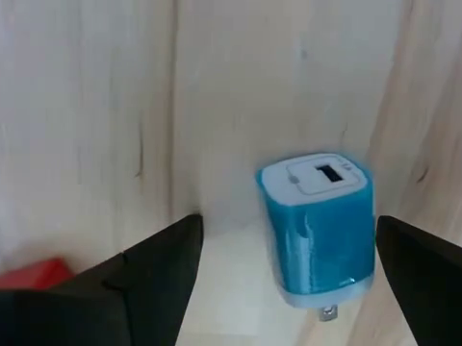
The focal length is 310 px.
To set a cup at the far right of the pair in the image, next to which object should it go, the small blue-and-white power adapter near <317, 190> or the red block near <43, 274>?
the small blue-and-white power adapter
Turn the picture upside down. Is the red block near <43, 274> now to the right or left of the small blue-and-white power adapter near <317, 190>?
right
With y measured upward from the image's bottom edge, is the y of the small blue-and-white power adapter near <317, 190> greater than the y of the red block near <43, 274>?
yes
